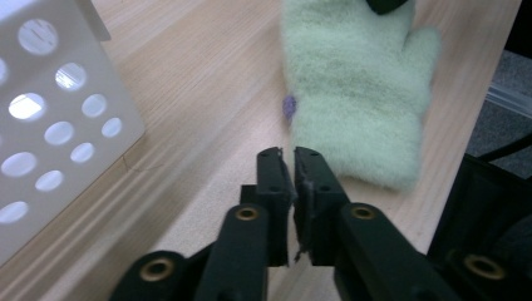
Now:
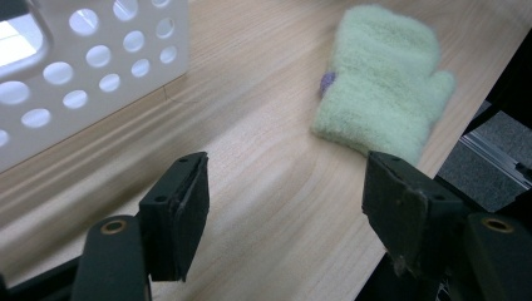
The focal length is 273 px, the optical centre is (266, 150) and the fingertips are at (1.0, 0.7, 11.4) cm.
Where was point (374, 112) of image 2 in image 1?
[353, 132]
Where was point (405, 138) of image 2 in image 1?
[397, 149]
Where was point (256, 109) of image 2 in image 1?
[229, 157]
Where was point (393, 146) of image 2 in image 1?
[387, 169]
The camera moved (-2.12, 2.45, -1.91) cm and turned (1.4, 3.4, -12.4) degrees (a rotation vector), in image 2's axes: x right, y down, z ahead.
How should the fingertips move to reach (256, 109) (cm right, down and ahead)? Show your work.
In image 1: (229, 157)
Lens distortion: small
Without the rotation = (229, 157) rotated by (-1.4, -3.4, 12.4) degrees = (211, 154)
Shift in x = 211 - 256 = -45 px
Pixels from centre = 211 - 266 = -55 px
Depth = (focal length * move right - pixels from centre * move ahead) / shift = (273 * (-2.12) - (-55) * (-1.91)) / (-45) = (-578.76 - 105.05) / (-45) = -683.81 / (-45) = 15.2 cm
Right of the camera = (x - centre x) * depth / focal length = (256 - 266) * 15.2 / 273 = -0.6 cm
Down from the camera = (y - centre y) * depth / focal length = (109 - 150) * 15.2 / 273 = -2.3 cm
Offset = (right, down, depth) - fingertips = (-0.6, -2.3, 15.2) - (1.0, 0.7, 11.4) = (-1.6, -3.0, 3.8) cm
Between the fingers? no
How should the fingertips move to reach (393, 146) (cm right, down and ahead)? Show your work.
In image 1: (387, 169)
Lens distortion: small
Without the rotation = (387, 169) rotated by (-1.4, -3.4, 12.4) degrees = (361, 198)
Shift in y = 198 - 146 = 52 px
Pixels from centre = 198 - 150 = 48 px
Depth = (focal length * move down - pixels from centre * move ahead) / shift = (273 * 2.45 - 48 * (-1.91)) / 52 = (668.85 - (-91.68)) / 52 = 760.53 / 52 = 14.6 cm
Right of the camera = (x - centre x) * depth / focal length = (393 - 266) * 14.6 / 273 = 6.8 cm
Down from the camera = (y - centre y) * depth / focal length = (146 - 150) * 14.6 / 273 = -0.2 cm
Offset = (right, down, depth) - fingertips = (6.8, -0.2, 14.6) - (1.0, 0.7, 11.4) = (5.8, -0.9, 3.2) cm
Between the fingers? no
